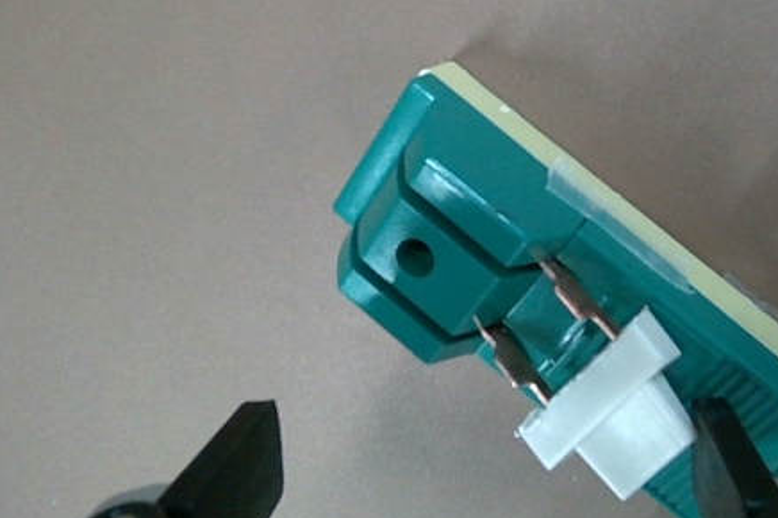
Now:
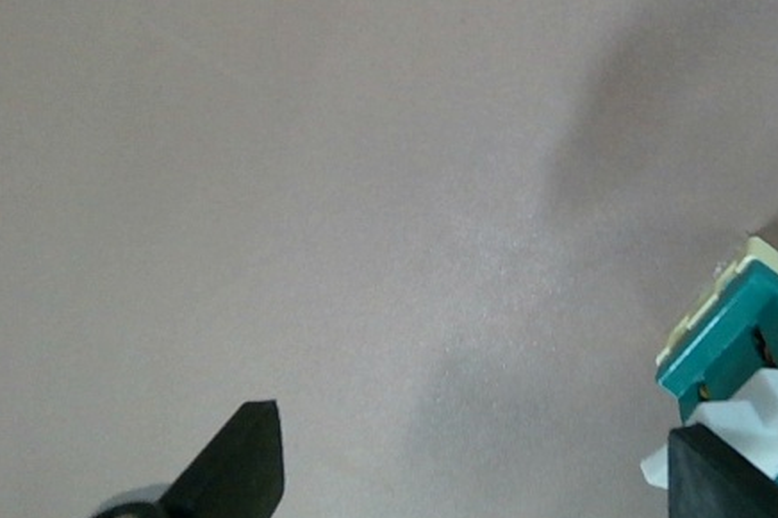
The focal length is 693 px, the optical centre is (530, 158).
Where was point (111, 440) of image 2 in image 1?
out of view
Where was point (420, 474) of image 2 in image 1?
[155, 342]
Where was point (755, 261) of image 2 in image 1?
[429, 75]
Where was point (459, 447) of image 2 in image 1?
[189, 311]
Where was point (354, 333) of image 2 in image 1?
[83, 187]
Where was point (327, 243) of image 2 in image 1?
[51, 87]
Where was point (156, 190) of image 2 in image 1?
out of view
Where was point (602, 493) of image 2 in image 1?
[325, 357]
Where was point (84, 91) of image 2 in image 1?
out of view
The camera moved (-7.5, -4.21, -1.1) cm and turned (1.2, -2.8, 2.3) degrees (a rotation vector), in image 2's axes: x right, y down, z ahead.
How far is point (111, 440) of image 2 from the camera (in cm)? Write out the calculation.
Match in image 1: out of view, so can't triangulate
Depth ≈ 30.9 cm
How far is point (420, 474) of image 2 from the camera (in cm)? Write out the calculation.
Match in image 1: (155, 342)
Lens distortion: small
With the camera's turn undone = (155, 342) rotated by (-1.2, 2.8, -2.3) degrees = (203, 367)
Parallax in x = 203 − 420 = -217 px
Pixels from centre = 203 − 530 = -327 px
Depth = (focal length × move right − pixels from centre × move ahead) ÷ parallax = (693 × (-7.5) − (-327) × (-1.1)) ÷ (-217) = (-5197.5 − 359.7) ÷ (-217) = -5557.2 ÷ (-217) = 25.6 cm
